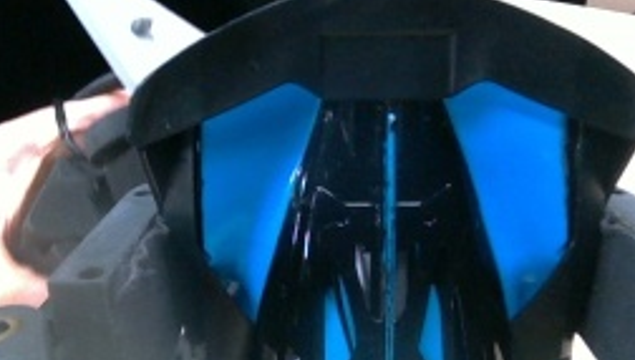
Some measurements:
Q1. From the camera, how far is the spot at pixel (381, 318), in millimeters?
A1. Estimated at 81 mm.

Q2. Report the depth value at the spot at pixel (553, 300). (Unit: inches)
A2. That's 3.2 in.

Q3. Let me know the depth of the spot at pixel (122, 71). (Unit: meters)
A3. Estimated at 0.140 m.

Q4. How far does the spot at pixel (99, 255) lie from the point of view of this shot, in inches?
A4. It's 2.8 in away.

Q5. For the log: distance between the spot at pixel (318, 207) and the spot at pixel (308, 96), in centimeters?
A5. They're about 1.6 cm apart.

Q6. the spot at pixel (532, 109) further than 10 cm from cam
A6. no

